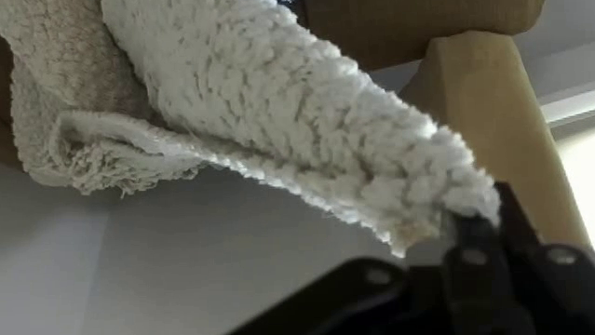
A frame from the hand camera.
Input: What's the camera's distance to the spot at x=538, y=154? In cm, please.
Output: 88.9 cm
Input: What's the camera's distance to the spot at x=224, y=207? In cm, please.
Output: 142.7 cm
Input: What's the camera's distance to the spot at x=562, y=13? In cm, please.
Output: 139.2 cm
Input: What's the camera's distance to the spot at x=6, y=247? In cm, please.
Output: 119.3 cm
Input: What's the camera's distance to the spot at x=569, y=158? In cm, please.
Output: 112.5 cm
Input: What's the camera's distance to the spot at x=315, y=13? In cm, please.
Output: 103.0 cm
